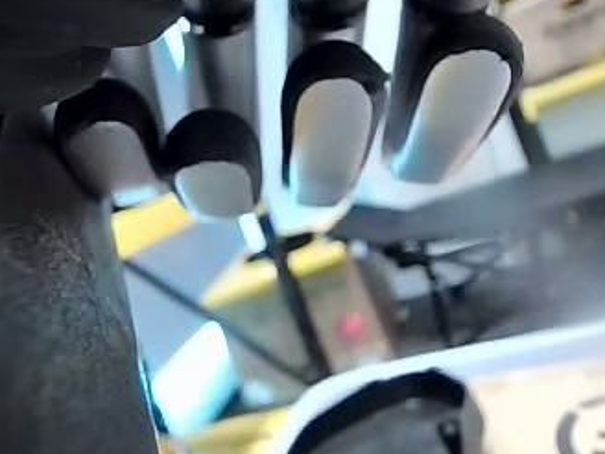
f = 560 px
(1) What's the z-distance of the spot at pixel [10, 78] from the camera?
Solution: Somewhere near 0.063 m.
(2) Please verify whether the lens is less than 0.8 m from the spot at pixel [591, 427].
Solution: yes
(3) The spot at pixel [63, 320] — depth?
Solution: It's about 0.080 m away.
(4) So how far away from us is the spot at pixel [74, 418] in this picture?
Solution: Somewhere near 0.078 m.
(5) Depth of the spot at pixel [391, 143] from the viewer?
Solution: 0.118 m, roughly.
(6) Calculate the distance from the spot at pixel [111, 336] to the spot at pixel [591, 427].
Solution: Around 0.369 m, point to point.
